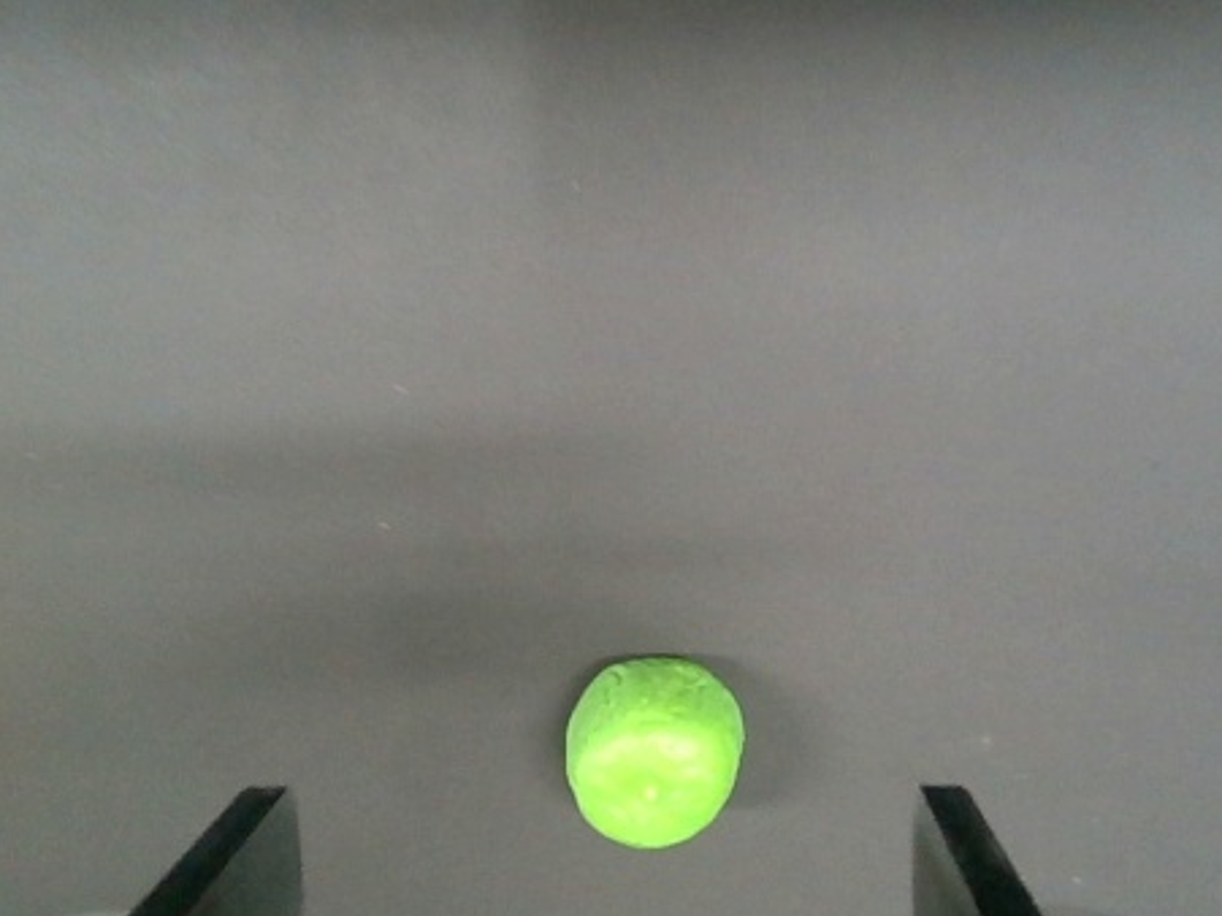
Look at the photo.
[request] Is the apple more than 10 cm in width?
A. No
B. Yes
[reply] A.
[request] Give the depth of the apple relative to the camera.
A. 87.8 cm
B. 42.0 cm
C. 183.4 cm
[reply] B.
